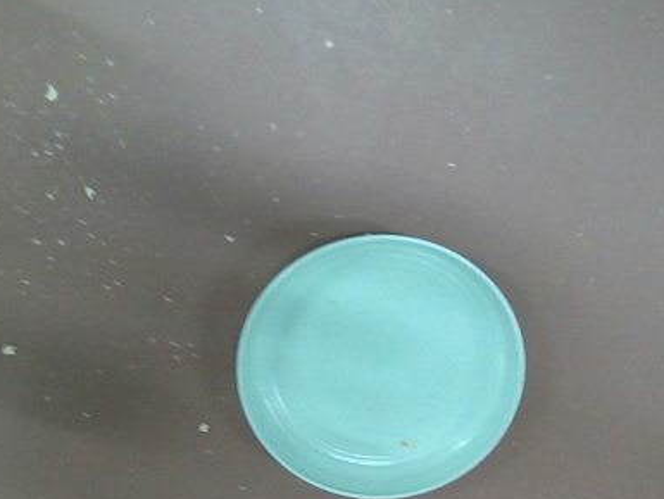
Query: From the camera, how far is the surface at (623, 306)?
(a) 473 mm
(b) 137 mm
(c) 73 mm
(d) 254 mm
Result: (a)
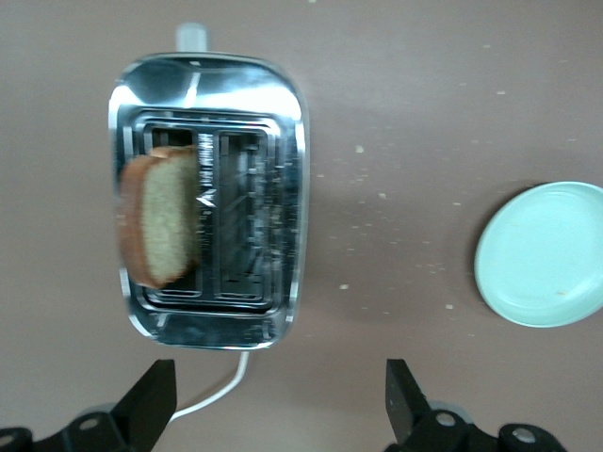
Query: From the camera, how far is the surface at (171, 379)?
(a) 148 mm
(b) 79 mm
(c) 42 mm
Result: (a)
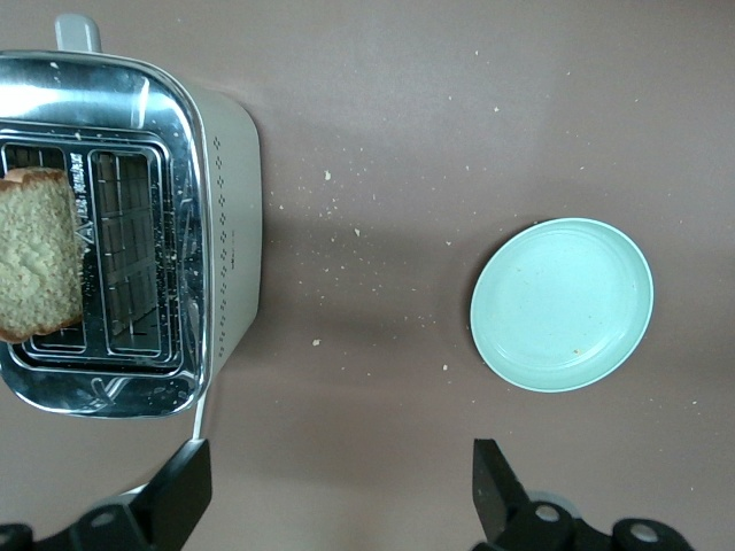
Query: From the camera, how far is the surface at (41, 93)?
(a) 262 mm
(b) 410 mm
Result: (a)
